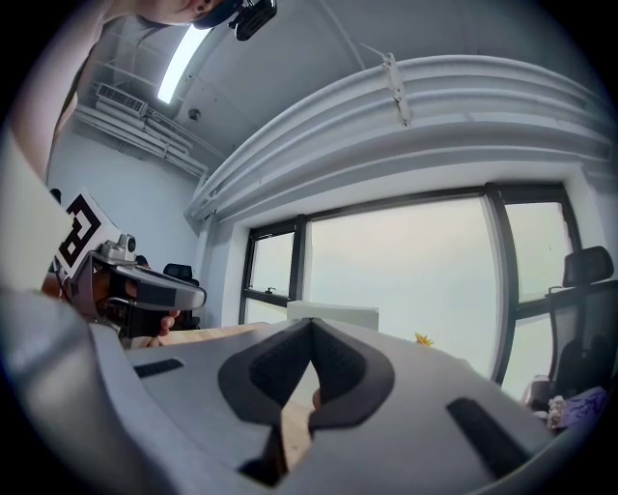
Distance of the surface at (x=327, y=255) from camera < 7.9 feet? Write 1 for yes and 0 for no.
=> 1
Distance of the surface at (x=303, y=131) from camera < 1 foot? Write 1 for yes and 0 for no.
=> 0
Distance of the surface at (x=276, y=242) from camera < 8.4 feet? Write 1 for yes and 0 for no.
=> 1
